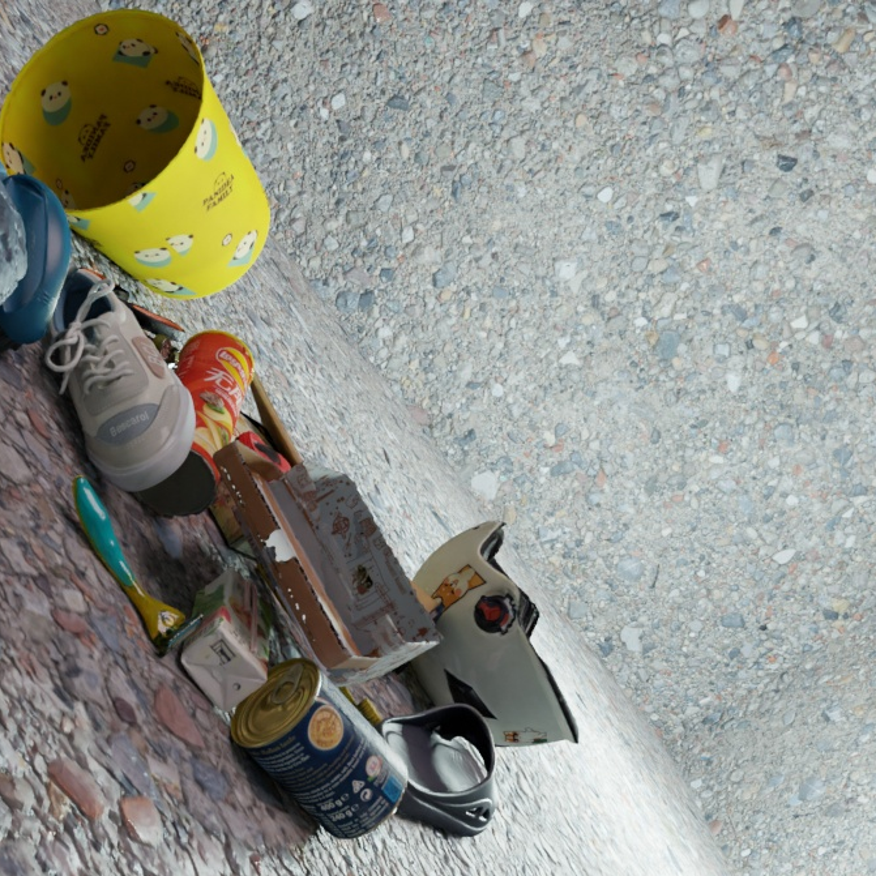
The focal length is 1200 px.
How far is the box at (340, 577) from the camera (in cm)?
94.2
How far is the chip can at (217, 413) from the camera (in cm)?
101.9
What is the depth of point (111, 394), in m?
0.89
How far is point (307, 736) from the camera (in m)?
0.79
